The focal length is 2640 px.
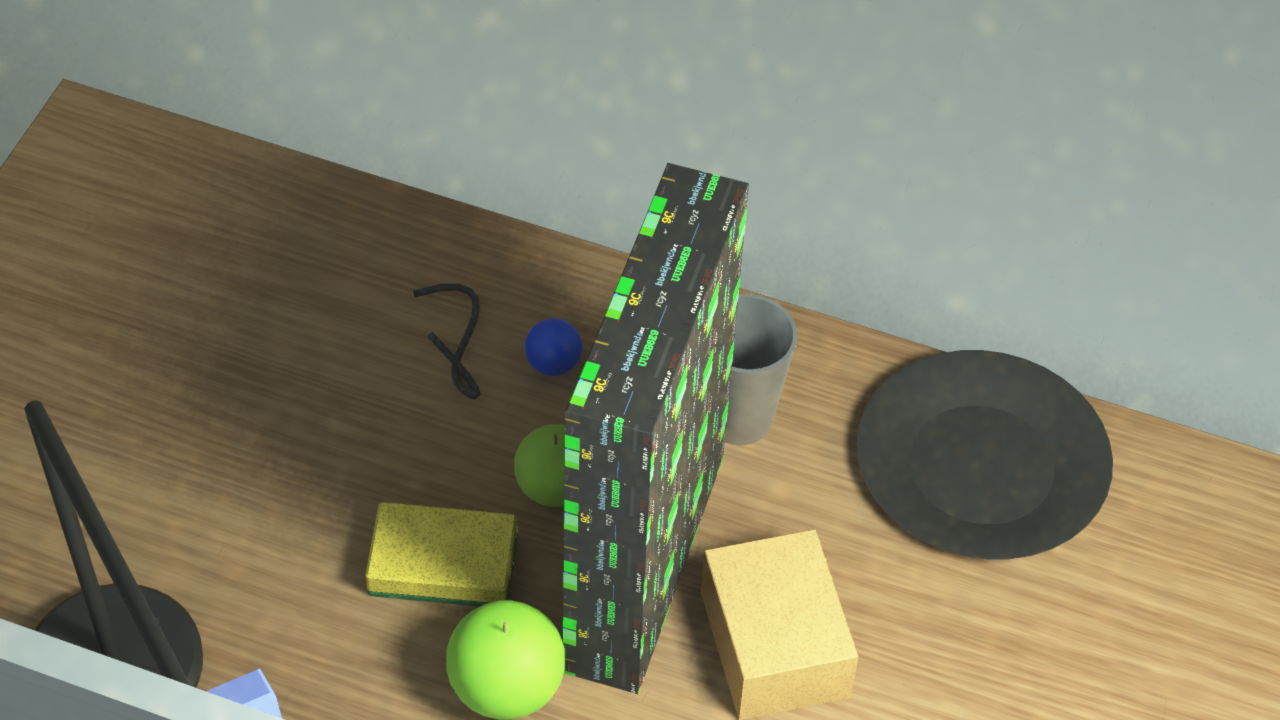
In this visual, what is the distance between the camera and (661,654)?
6.007 feet

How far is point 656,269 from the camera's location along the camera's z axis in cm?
164.2

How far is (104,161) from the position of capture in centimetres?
208.9

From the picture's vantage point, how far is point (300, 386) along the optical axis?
196.1 centimetres

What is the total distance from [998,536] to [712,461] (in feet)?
0.696

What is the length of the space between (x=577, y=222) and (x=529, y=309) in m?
0.851

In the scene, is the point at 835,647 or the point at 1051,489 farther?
the point at 1051,489

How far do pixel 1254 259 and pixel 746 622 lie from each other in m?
1.255

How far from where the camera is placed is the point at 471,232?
6.746 ft

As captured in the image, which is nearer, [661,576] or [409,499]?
[661,576]

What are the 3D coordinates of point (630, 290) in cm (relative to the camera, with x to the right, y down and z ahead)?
(-0.6, -4.3, 163.1)

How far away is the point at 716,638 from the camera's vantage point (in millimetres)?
1831

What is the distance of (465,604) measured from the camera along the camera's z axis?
6.064 feet

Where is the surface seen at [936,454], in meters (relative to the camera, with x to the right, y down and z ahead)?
(0.218, 0.069, 1.935)

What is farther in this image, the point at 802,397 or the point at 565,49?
the point at 565,49

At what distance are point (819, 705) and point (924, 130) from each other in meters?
1.259

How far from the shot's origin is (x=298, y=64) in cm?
298.5
